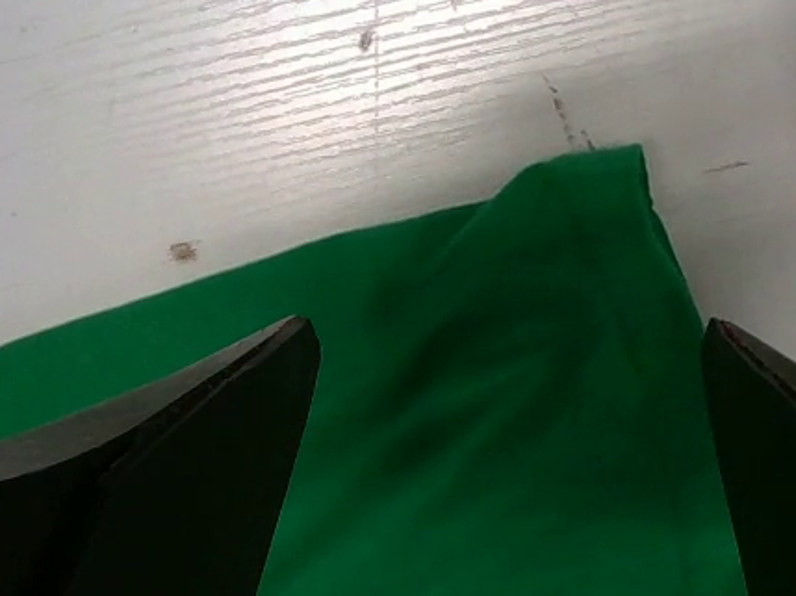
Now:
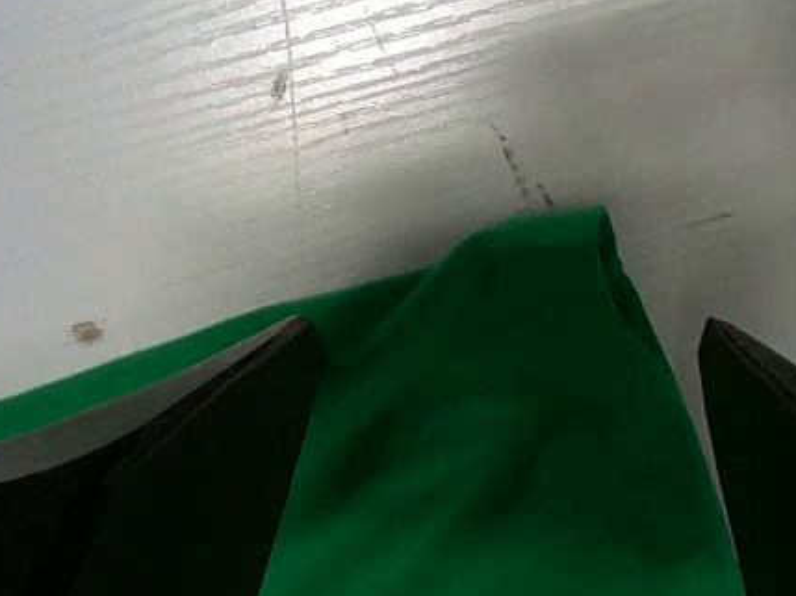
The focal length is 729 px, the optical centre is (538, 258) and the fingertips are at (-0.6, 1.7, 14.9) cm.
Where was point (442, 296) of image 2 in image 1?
[497, 224]
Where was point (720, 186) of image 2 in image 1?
[739, 139]
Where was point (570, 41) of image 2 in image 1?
[614, 10]
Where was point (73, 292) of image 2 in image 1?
[174, 215]
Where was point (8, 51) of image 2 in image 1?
[136, 2]
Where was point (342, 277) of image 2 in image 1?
[411, 207]
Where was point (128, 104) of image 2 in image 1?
[236, 51]
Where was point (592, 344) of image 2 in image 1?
[625, 273]
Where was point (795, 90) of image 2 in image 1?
out of view
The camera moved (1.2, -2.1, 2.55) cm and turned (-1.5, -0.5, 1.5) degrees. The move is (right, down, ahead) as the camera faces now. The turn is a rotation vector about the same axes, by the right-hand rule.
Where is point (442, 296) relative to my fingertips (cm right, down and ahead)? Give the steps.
Match in image 1: (497, 224)
Lens distortion: small
With the camera's turn undone = (497, 224) rotated by (1.5, 0.5, -1.5) degrees = (502, 206)
Disparity in y = 206 - 296 = -90 px
Pixels from centre = 206 - 258 = -52 px
Depth = (focal length * move down - pixels from centre * move ahead) / disparity = (729 * (-2.1) - (-52) * 2.55) / (-90) = (-1530.9 - (-132.6)) / (-90) = -1398.3 / (-90) = 15.5 cm
Right of the camera = (x - centre x) * depth / focal length = (442 - 538) * 15.5 / 729 = -2.0 cm
Down from the camera = (y - centre y) * depth / focal length = (296 - 258) * 15.5 / 729 = 0.8 cm
From the fingertips = (right, down, depth) - fingertips = (-2.0, 0.8, 15.5) - (-0.6, 1.7, 14.9) = (-1.4, -0.9, 0.6) cm
If I closed now, would that point be between the fingertips? maybe
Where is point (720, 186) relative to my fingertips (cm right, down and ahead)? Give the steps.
Match in image 1: (739, 139)
Lens distortion: small
With the camera's turn undone = (739, 139) rotated by (1.5, 0.5, -1.5) degrees = (743, 114)
Disparity in y = 114 - 186 = -72 px
Pixels from centre = 114 - 258 = -144 px
Depth = (focal length * move down - pixels from centre * move ahead) / disparity = (729 * (-2.1) - (-144) * 2.55) / (-72) = (-1530.9 - (-367.2)) / (-72) = -1163.7 / (-72) = 16.2 cm
Right of the camera = (x - centre x) * depth / focal length = (720 - 538) * 16.2 / 729 = 4.0 cm
Down from the camera = (y - centre y) * depth / focal length = (186 - 258) * 16.2 / 729 = -1.6 cm
From the fingertips = (right, down, depth) - fingertips = (4.0, -1.6, 16.2) - (-0.6, 1.7, 14.9) = (4.6, -3.3, 1.3) cm
If I closed now, would that point be between the fingertips? no
